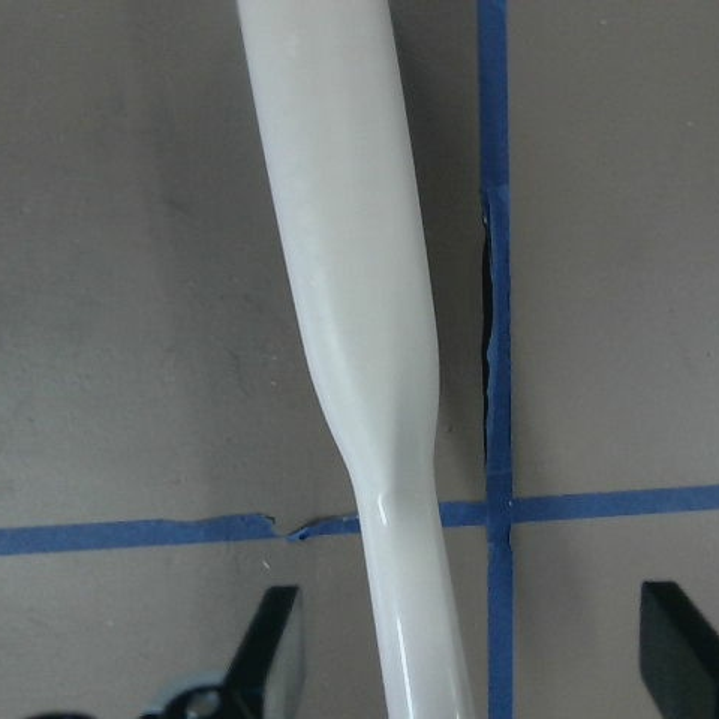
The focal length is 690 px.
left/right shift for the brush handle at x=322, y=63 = Left 4 centimetres.
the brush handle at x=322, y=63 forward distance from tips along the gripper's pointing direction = 3 centimetres.
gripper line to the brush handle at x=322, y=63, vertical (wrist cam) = Up 13 centimetres.
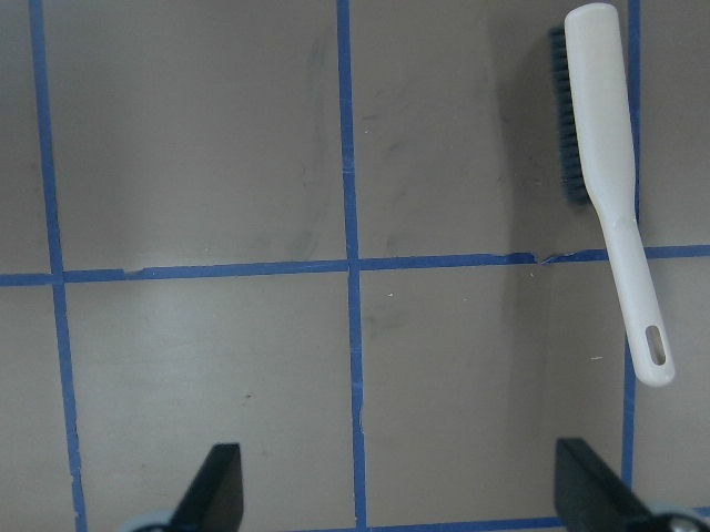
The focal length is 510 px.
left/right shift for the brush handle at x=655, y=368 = Right 19 centimetres.
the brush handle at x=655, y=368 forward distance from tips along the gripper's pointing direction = 19 centimetres.
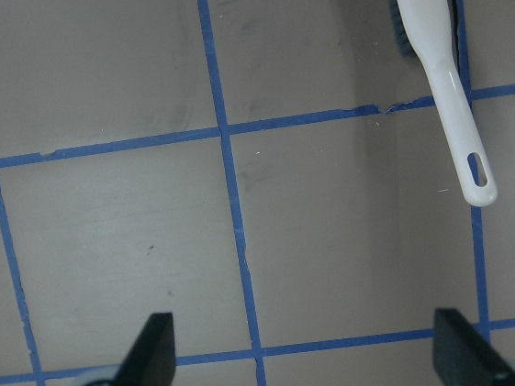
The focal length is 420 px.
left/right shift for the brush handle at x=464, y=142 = Right 14 centimetres.
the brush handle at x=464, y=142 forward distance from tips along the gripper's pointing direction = 18 centimetres.
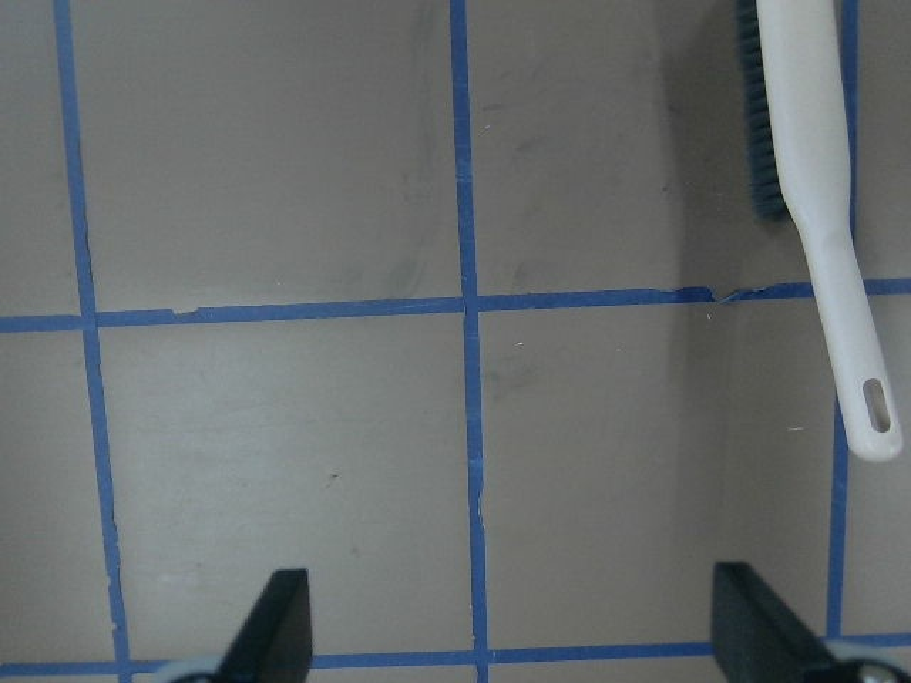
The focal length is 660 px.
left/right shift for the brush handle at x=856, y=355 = Right 19 centimetres.
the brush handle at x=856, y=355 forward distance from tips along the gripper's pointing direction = 19 centimetres.
